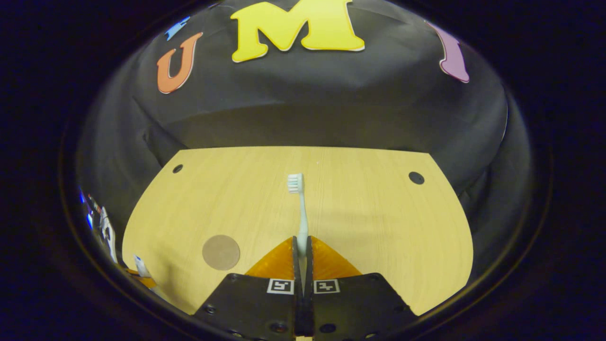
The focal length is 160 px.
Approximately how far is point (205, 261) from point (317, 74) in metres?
0.577

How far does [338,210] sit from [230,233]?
251 millimetres

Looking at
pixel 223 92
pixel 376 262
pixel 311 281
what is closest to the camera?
pixel 311 281

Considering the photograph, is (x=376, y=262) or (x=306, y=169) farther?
(x=306, y=169)

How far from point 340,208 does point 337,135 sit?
27.6cm

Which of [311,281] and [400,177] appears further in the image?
[400,177]

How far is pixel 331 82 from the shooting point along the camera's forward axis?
330 mm

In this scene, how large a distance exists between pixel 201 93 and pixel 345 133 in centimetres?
53.3

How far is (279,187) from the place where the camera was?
39.5 centimetres

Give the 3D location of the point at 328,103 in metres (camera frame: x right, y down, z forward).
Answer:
(0.069, -0.226, 0.381)

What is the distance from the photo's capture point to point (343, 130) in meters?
0.454

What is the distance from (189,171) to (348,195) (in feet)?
1.863

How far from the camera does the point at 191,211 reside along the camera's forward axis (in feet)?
1.090

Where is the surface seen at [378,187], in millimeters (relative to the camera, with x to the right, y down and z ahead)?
(200, 39, 371)

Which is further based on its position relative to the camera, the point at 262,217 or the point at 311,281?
the point at 262,217

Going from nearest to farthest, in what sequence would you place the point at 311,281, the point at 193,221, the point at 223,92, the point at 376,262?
1. the point at 311,281
2. the point at 376,262
3. the point at 193,221
4. the point at 223,92

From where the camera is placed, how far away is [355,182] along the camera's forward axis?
1.284ft

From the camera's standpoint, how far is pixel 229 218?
1.055ft

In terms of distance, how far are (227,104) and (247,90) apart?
0.092 meters

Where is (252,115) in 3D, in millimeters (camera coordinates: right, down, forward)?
(-164, -214, 436)

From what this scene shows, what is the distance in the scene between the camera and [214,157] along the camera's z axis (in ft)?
1.731

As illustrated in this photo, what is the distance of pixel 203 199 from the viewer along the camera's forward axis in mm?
367

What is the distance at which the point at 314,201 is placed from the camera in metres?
0.353
